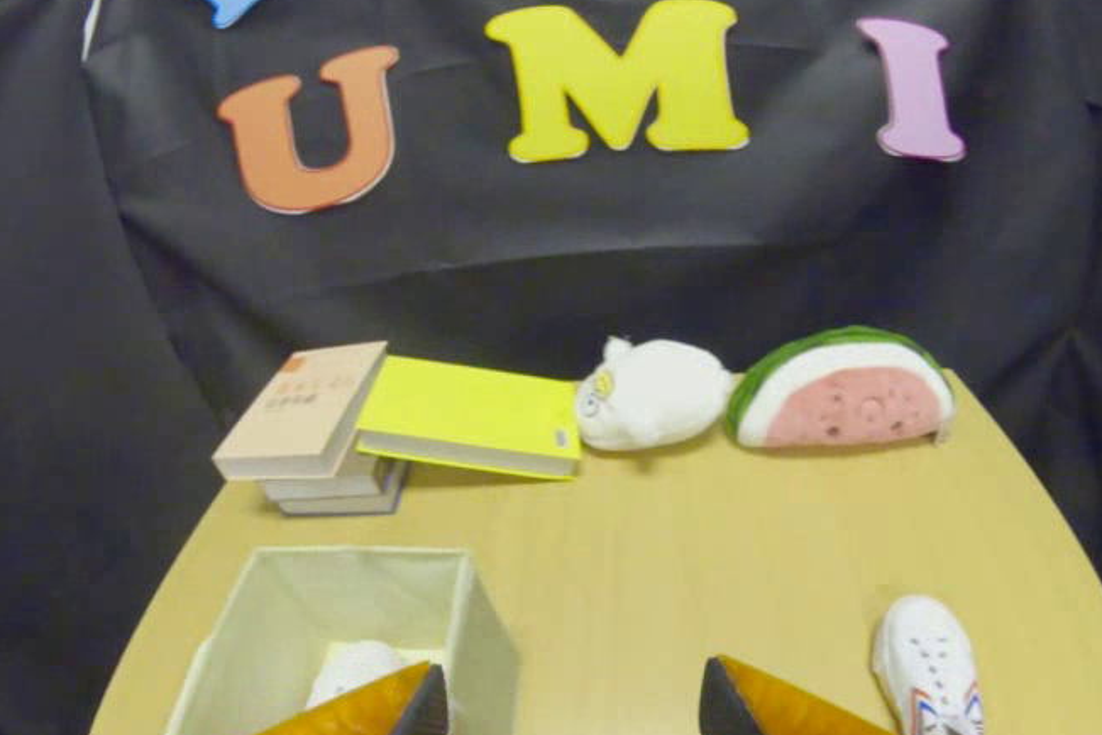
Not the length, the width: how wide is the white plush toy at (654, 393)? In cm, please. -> Probably around 18.0 cm.
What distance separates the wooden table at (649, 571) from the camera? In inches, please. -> Close to 20.2 in.
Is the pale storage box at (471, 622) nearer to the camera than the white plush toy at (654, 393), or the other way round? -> The pale storage box, I think.
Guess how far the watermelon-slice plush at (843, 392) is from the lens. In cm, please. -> About 57.9 cm.
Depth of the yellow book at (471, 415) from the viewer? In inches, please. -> I'd say 24.2 in.
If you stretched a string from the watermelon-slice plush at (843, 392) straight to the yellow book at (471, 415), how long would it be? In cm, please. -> Straight line: 43.3 cm.
